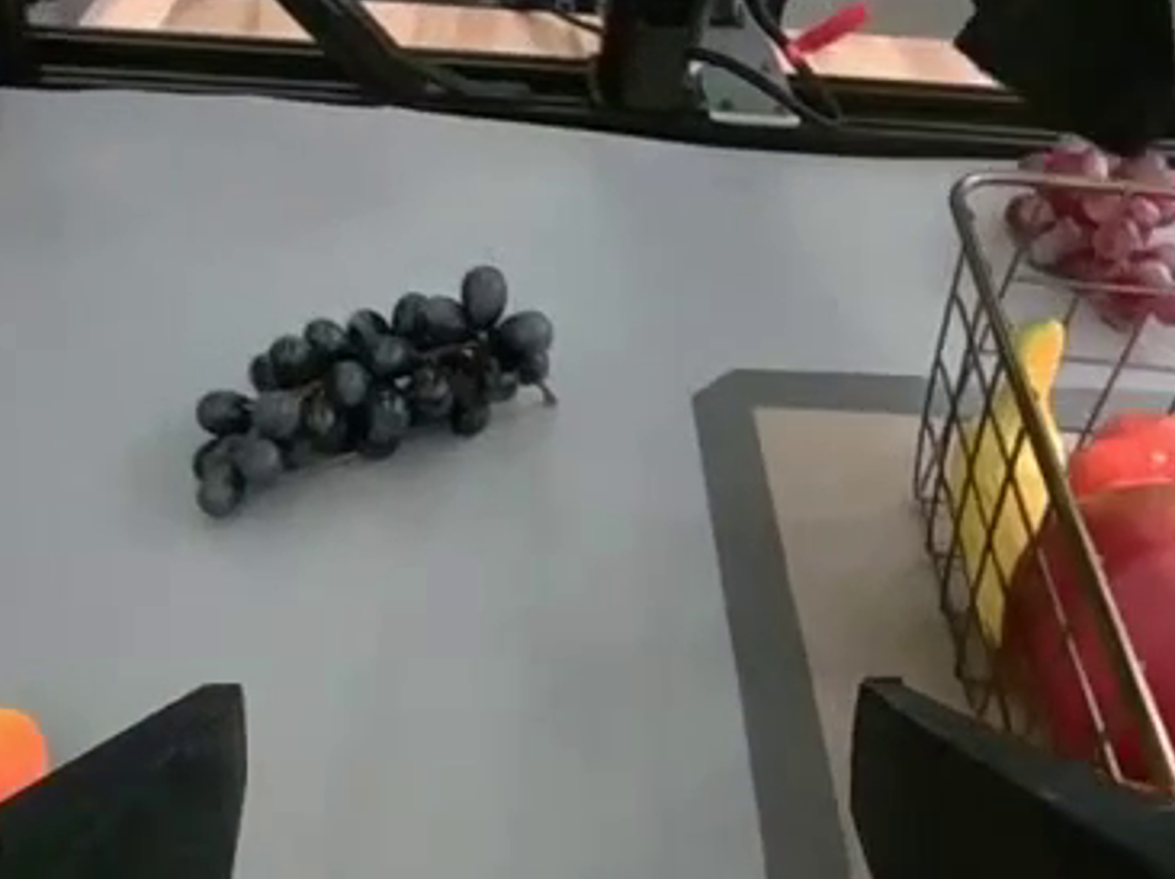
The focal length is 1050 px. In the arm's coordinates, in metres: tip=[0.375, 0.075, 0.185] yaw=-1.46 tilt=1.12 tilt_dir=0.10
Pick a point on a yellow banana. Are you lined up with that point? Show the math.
Yellow banana: at (980, 518)
Where the gripper would land if lowered vertically: below the picture
Error right in the picture ≈ 0.144 m
Error up in the picture ≈ 0.164 m
Picture right, in the arm's axes = (cos(yaw), sin(yaw)) = (cos(-1.46), sin(-1.46)) = (0.111, -0.994)
Picture up, in the arm's axes = (-sin(yaw), cos(yaw)) = (0.994, 0.111)
Move = error right × picture right + error up × picture up = 0.144 × (0.111, -0.994) + 0.164 × (0.994, 0.111) = (0.179, -0.125) m
New position = tip + move = (0.375, 0.075) + (0.179, -0.125) = (0.554, -0.050) m
Distance to move = √(0.179² + (-0.125)²) = 0.218 m
Lined up (within 0.02 m)? 0.218 ≥ 0.02, so no
